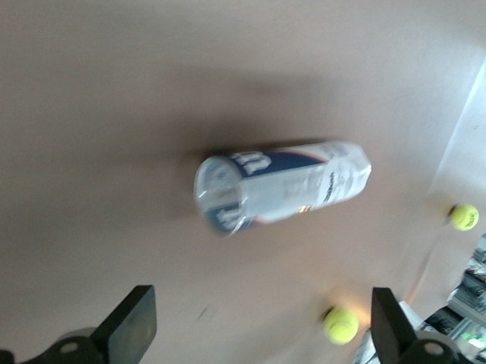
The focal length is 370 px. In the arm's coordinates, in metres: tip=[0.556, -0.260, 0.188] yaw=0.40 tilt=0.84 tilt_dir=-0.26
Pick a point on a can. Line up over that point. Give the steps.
Can: at (283, 187)
Where the gripper would land: (106, 153)
Gap right in the image ≈ 0.128 m
Gap up in the image ≈ -0.063 m
Image right, in the arm's axes = (cos(yaw), sin(yaw)) = (cos(0.40), sin(0.40)) = (0.921, 0.389)
Image up, in the arm's axes = (-sin(yaw), cos(yaw)) = (-0.389, 0.921)
Move = gap right × image right + gap up × image up = 0.128 × (0.921, 0.389) + (-0.063) × (-0.389, 0.921) = (0.142, -0.008) m
Goal = tip + move = (0.556, -0.260) + (0.142, -0.008) = (0.698, -0.268) m
Length of the move = √(0.142² + (-0.008)²) = 0.142 m
Already lined up (within 0.02 m)? 0.142 ≥ 0.02, so no
